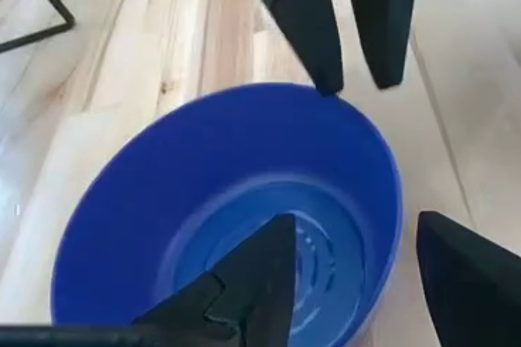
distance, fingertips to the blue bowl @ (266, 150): 9.3 centimetres
